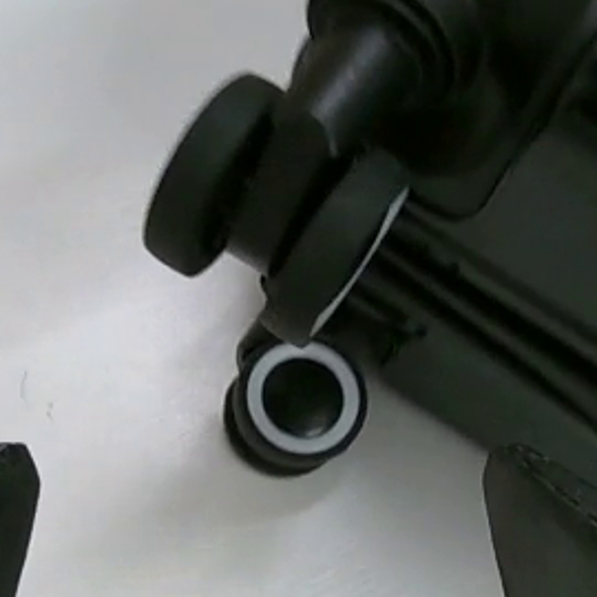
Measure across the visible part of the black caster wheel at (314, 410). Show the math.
True span ≈ 5.7 cm
Edge pixels: (224, 410), (365, 410)
Span in pixels = 365 − 224 = 141 px
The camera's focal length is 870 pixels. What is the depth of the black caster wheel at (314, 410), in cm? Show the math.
Distance from the camera = focal length × true span ÷ span in pixels = 870 × 5.7 ÷ 141 = 35.2 cm
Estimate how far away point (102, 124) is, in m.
0.420
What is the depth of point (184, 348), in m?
0.389
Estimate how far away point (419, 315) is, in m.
0.300
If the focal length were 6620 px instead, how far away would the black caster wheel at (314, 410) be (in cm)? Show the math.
Distance from the camera = focal length × true span ÷ span in pixels = 6620 × 5.7 ÷ 141 = 267.6 cm
